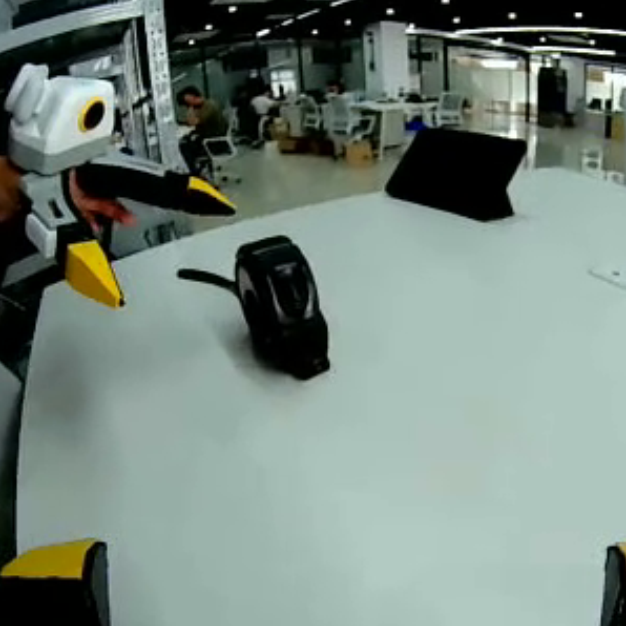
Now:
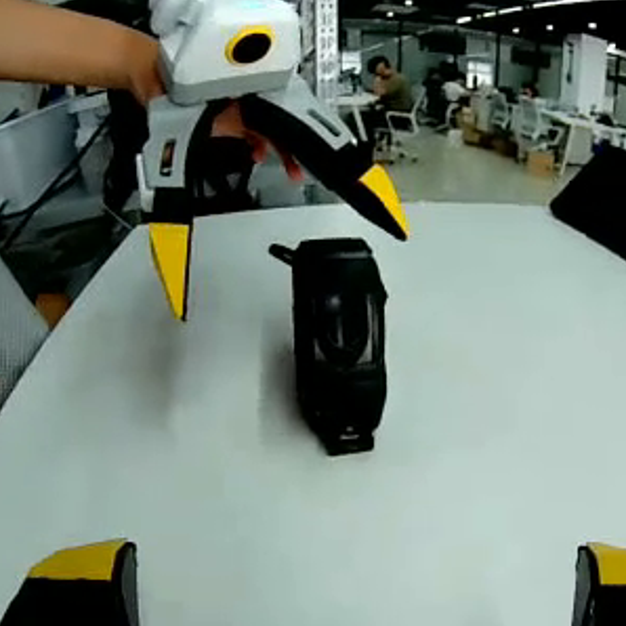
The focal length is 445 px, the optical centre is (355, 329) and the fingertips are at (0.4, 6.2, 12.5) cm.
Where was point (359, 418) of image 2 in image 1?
[315, 349]
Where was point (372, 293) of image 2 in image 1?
[304, 265]
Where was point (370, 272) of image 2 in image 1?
[296, 253]
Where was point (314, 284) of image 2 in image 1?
[263, 267]
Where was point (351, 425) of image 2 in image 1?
[312, 355]
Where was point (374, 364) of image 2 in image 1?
[314, 312]
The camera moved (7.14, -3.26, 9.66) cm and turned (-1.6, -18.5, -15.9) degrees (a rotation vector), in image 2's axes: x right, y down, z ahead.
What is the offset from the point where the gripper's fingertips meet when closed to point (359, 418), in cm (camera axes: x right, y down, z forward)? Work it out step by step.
Same point in image 1: (315, 349)
Lens distortion: small
Without the rotation = (315, 349) rotated by (1.6, 18.5, 15.9) degrees = (456, 345)
Disparity in x = 456 − 359 = 97 px
Pixels from centre = 456 − 355 = 101 px
Depth = (focal length × move right − pixels from centre × move ahead) ÷ disparity = (445 × 7.14 − 101 × 9.66) ÷ 97 = (3177.3 − 975.66) ÷ 97 = 2201.64 ÷ 97 = 22.7 cm
Right of the camera = (x − centre x) × depth ÷ focal length = (359 − 355) × 22.7 ÷ 445 = 0.2 cm
Down from the camera = (y − centre y) × depth ÷ focal length = (418 − 329) × 22.7 ÷ 445 = 4.5 cm
Offset = (right, down, depth) − fingertips = (0.2, 4.5, 22.7) − (0.4, 6.2, 12.5) = (-0.2, -1.7, 10.2) cm
Is that point where the fingertips would close? no
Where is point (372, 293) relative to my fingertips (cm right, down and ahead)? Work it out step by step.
Same point in image 1: (304, 265)
Lens distortion: small
Without the rotation = (304, 265) rotated by (1.6, 18.5, 15.9) degrees = (470, 259)
Disparity in x = 470 − 372 = 98 px
Pixels from centre = 470 − 355 = 115 px
Depth = (focal length × move right − pixels from centre × move ahead) ÷ disparity = (445 × 7.14 − 115 × 9.66) ÷ 98 = (3177.3 − 1110.9) ÷ 98 = 2066.4 ÷ 98 = 21.1 cm
Right of the camera = (x − centre x) × depth ÷ focal length = (372 − 355) × 21.1 ÷ 445 = 0.8 cm
Down from the camera = (y − centre y) × depth ÷ focal length = (293 − 329) × 21.1 ÷ 445 = -1.7 cm
Offset = (right, down, depth) − fingertips = (0.8, -1.7, 21.1) − (0.4, 6.2, 12.5) = (0.4, -7.9, 8.6) cm
Is that point where the fingertips would close? no
